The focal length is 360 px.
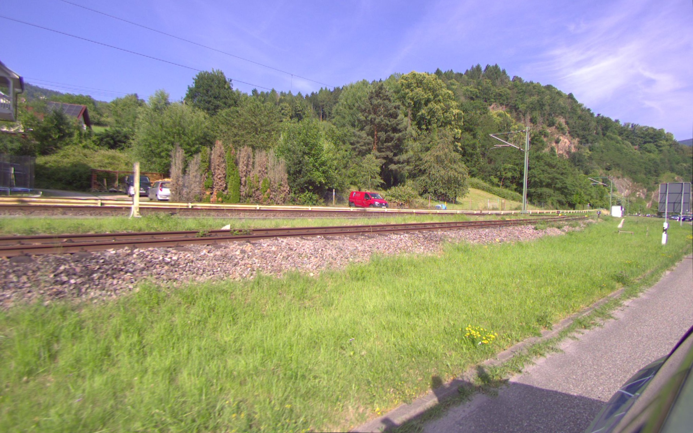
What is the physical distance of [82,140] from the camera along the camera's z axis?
39238 mm

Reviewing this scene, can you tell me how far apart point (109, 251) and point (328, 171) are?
948 inches

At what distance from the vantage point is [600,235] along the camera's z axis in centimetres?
1881

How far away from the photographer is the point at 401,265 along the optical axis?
25.0 ft

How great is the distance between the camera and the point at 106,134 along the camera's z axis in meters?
44.2

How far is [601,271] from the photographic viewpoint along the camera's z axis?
799cm

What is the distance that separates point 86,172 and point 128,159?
23.1 feet

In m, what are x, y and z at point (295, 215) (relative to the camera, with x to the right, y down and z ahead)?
(-2.17, 0.14, 16.55)

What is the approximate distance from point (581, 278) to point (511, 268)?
4.17 ft

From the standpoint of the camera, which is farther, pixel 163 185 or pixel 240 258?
pixel 163 185

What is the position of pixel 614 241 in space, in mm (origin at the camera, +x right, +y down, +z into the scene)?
(12084, 1234, 15892)

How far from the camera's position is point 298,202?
91.2ft

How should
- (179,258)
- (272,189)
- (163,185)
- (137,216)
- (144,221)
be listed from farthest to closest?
(272,189), (163,185), (137,216), (144,221), (179,258)

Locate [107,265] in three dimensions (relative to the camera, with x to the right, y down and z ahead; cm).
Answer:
(-325, 71, 497)

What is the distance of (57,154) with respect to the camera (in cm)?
3678

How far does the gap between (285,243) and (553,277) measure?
211 inches

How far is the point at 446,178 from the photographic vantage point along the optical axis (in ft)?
195

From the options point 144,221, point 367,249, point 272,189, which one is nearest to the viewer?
point 367,249

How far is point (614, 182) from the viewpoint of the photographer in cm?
6707

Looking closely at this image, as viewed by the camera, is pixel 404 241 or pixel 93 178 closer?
pixel 404 241

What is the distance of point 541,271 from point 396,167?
49335mm

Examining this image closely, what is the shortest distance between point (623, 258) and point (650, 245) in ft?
16.4

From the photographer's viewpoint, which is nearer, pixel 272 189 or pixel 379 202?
pixel 272 189
